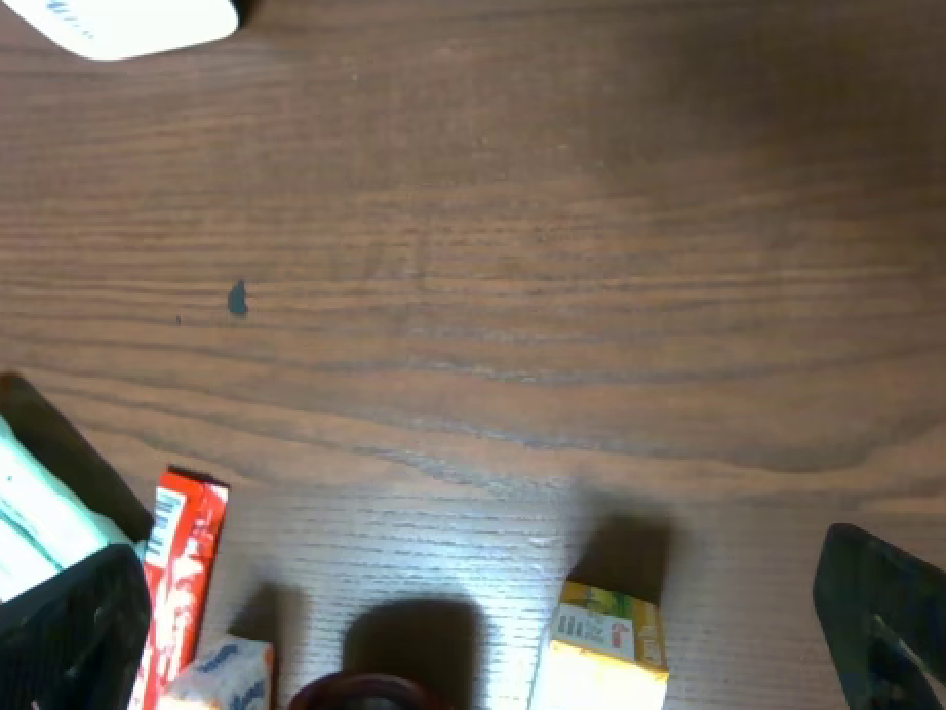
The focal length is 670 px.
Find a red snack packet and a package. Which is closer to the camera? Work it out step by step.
Red snack packet: at (187, 514), depth ~ 29.8 cm
Package: at (602, 667), depth ~ 20.9 cm
Comparison: 20.9 < 29.8
Closer: package
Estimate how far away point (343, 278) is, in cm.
28.5
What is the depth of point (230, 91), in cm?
29.7
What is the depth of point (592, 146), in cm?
26.3
